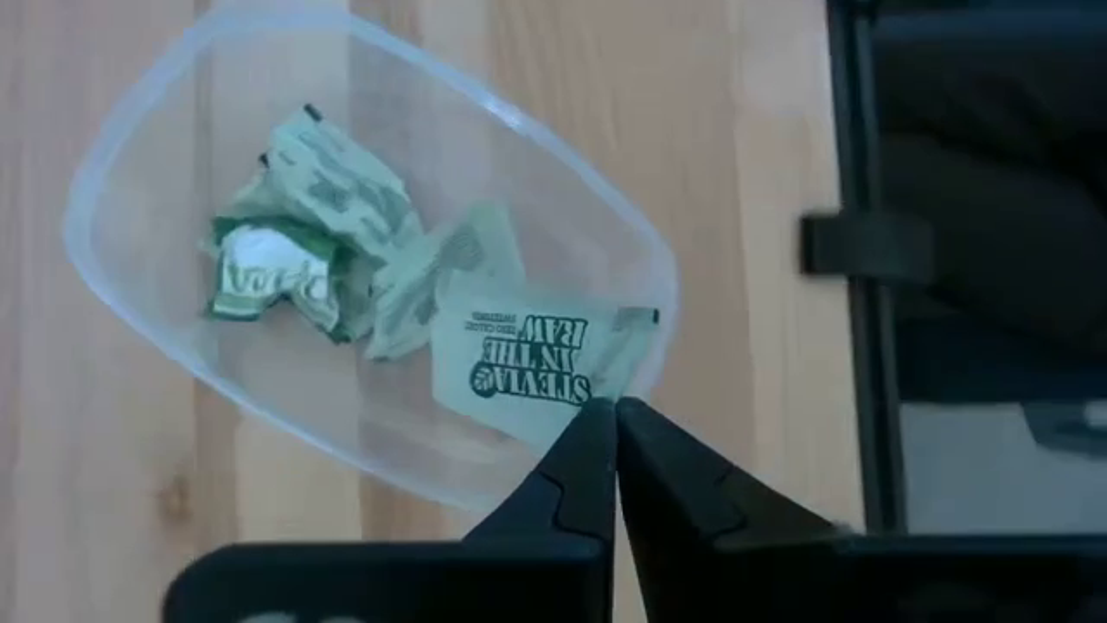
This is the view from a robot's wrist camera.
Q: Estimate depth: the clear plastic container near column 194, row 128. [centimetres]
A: Maybe 17.6 cm.
